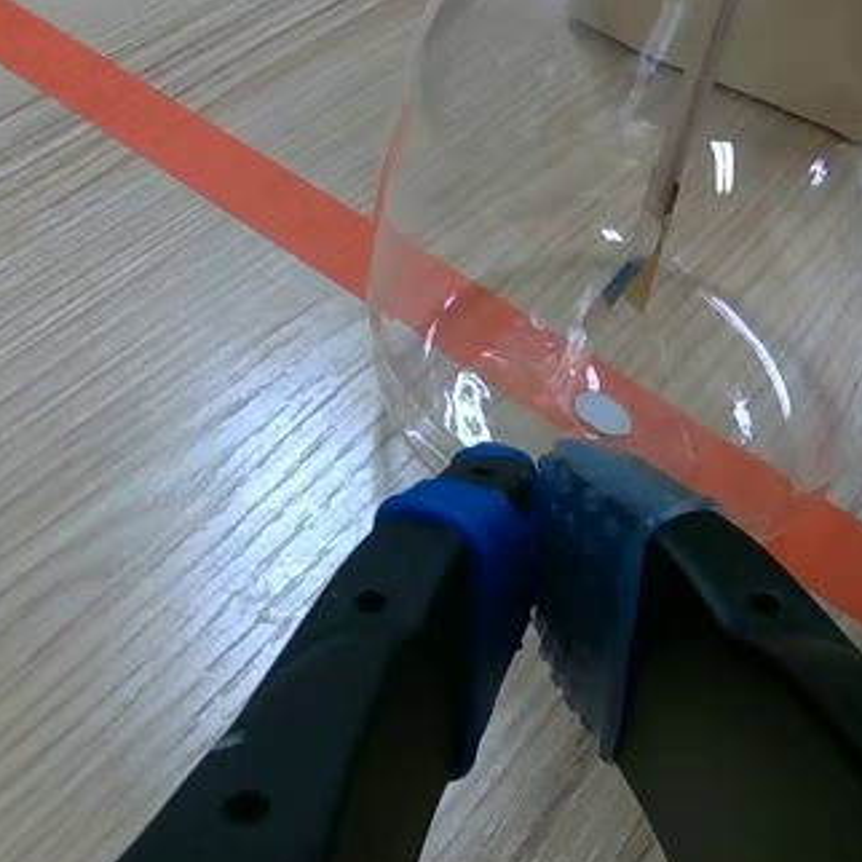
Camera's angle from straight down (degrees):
37
